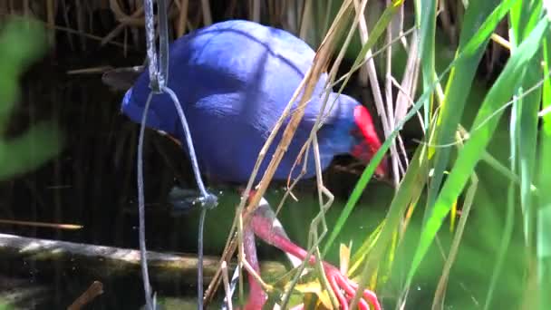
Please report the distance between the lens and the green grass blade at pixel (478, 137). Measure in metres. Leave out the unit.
1.220
